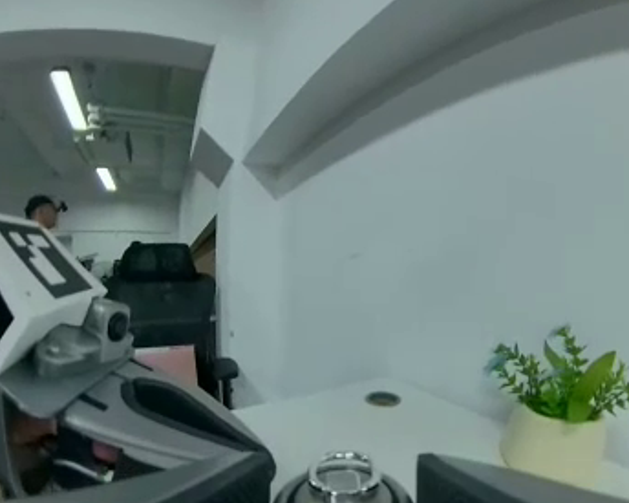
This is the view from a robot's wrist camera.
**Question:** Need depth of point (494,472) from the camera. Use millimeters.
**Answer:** 52

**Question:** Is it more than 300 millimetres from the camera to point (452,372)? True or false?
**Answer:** true

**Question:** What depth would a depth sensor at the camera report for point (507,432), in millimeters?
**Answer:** 251

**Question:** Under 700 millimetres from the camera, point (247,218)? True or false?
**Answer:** false

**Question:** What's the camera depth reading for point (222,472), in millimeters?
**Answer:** 63

